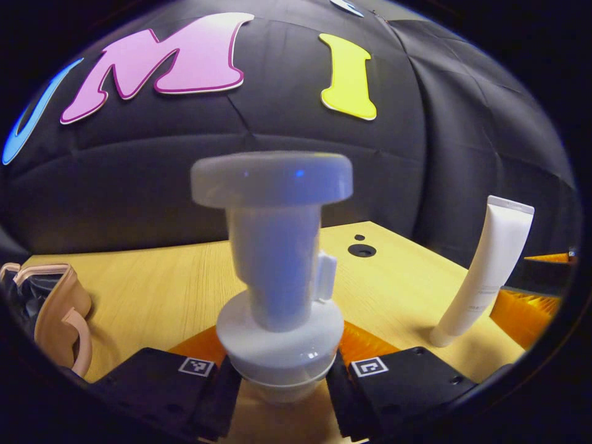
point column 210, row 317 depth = 19.1cm
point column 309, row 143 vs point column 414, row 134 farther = Point column 414, row 134
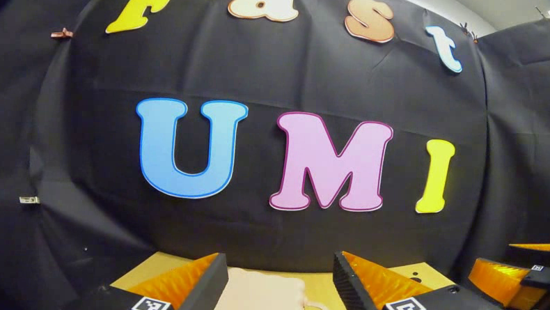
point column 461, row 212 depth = 62.7cm
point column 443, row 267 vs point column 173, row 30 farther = Point column 443, row 267
